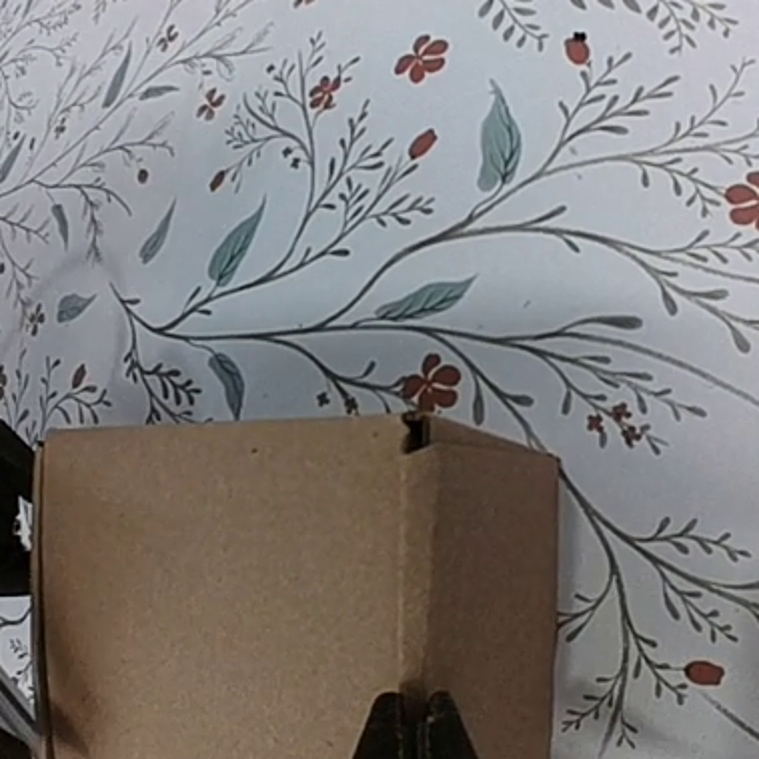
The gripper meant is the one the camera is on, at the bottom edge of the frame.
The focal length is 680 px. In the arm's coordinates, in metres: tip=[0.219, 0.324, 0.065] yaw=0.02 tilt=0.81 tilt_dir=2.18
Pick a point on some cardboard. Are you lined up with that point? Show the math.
Cardboard: at (245, 577)
Going straight down, the gripper lands at: (490, 680)
Offset right in the image ≈ -0.032 m
Offset up in the image ≈ 0.021 m
Image right, in the arm's axes = (cos(yaw), sin(yaw)) = (cos(0.02), sin(0.02)) = (1.000, 0.020)
Image up, in the arm's axes = (-sin(yaw), cos(yaw)) = (-0.020, 1.000)
Move = offset right × image right + offset up × image up = -0.032 × (1.000, 0.020) + 0.021 × (-0.020, 1.000) = (-0.032, 0.020) m
New position = tip + move = (0.219, 0.324) + (-0.032, 0.020) = (0.187, 0.344) m
Length of the move = √((-0.032)² + 0.020²) = 0.038 m
Lined up (within 0.02 m)? 0.038 ≥ 0.02, so no
